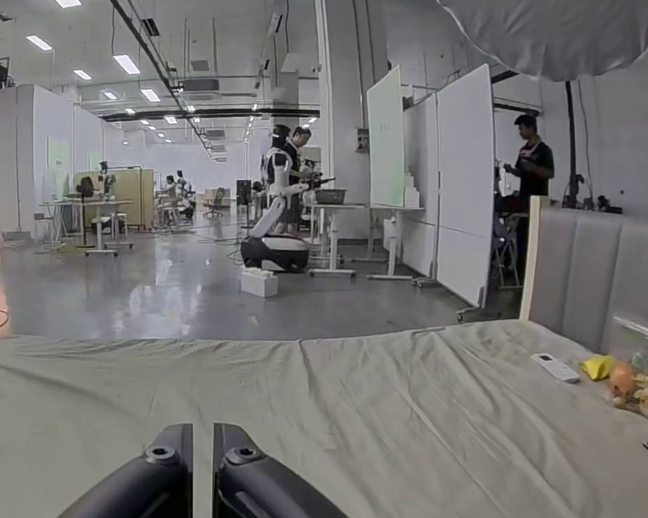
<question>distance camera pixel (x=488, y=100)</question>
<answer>2.589 metres</answer>
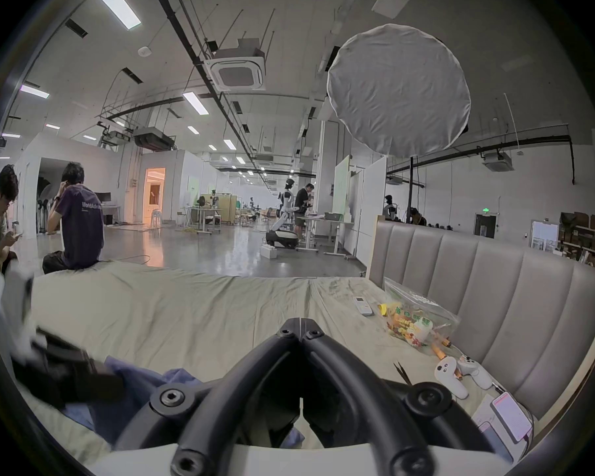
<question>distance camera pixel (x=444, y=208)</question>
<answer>5.838 metres</answer>
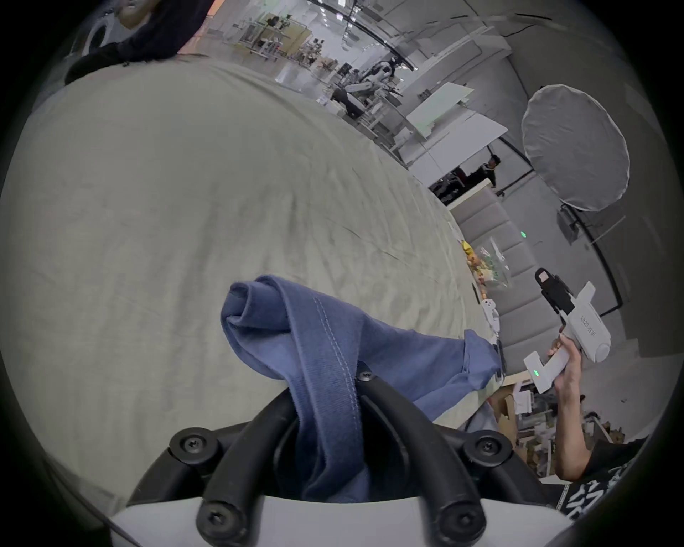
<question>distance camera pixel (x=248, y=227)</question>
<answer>0.218 metres</answer>
